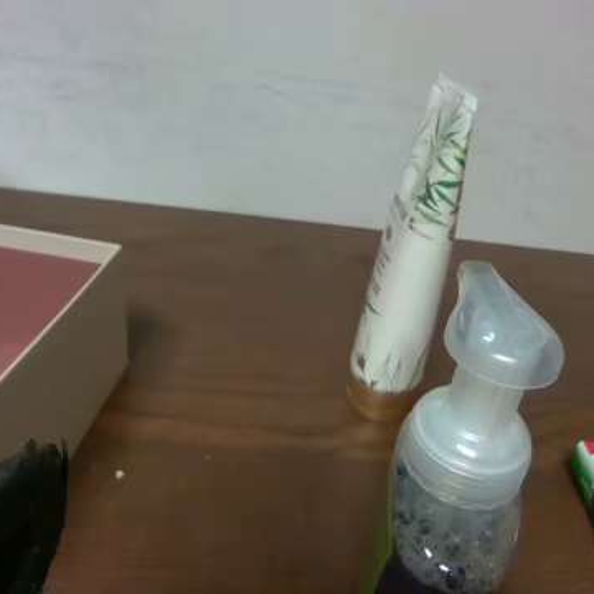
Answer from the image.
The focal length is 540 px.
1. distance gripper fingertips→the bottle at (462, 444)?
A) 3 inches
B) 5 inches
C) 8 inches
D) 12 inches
A
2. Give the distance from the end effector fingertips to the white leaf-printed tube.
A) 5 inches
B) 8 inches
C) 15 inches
B
